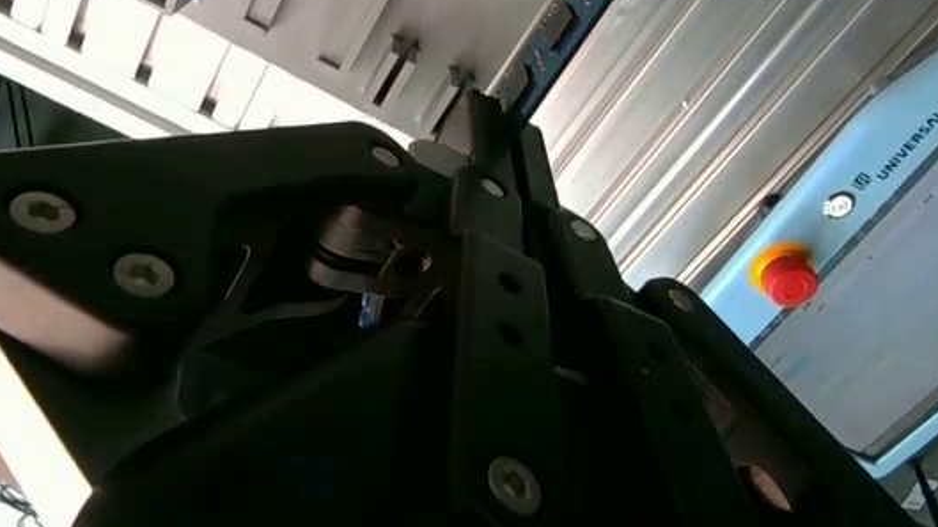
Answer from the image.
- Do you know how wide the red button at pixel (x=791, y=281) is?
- 2.8cm
